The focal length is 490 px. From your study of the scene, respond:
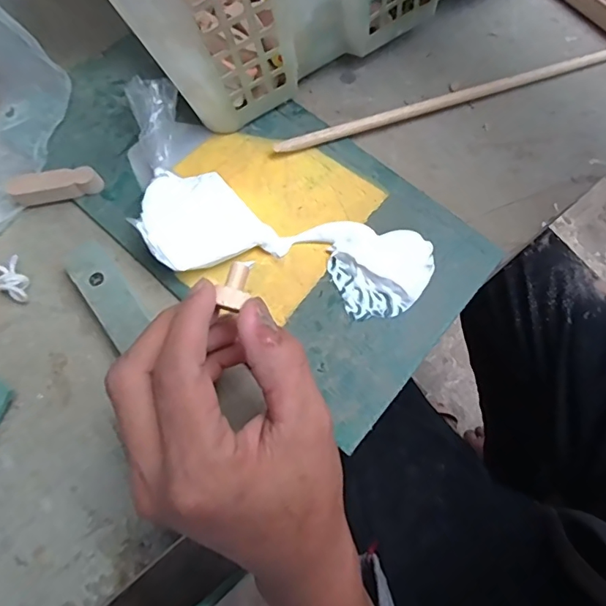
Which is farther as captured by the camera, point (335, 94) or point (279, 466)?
point (335, 94)

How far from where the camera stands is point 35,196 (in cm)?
30.8

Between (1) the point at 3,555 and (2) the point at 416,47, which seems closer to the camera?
(1) the point at 3,555

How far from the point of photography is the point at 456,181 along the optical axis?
299mm

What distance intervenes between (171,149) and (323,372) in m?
0.167

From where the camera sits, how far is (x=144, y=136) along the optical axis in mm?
305

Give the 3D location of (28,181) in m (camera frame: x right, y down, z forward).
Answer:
(-0.156, -0.072, 0.302)

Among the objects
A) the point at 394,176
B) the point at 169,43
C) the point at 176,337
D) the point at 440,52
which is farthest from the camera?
the point at 440,52

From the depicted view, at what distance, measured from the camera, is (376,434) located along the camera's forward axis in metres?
0.460

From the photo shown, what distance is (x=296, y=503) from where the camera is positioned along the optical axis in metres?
0.210

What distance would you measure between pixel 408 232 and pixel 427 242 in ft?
0.044

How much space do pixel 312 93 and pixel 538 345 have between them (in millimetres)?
345

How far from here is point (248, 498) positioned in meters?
0.198

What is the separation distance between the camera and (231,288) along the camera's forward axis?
219mm

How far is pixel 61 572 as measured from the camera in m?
0.260

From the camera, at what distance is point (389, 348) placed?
271 mm

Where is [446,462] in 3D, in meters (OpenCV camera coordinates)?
(0.136, 0.147, 0.464)

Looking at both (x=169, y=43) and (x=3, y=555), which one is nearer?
(x=169, y=43)

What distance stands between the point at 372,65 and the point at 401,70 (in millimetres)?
22

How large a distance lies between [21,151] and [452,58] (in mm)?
295

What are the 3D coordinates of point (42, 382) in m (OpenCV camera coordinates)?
(-0.134, 0.039, 0.288)

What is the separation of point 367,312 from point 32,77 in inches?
10.63

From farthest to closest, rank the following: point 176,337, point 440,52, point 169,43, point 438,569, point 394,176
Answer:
point 438,569 > point 440,52 > point 394,176 > point 169,43 > point 176,337
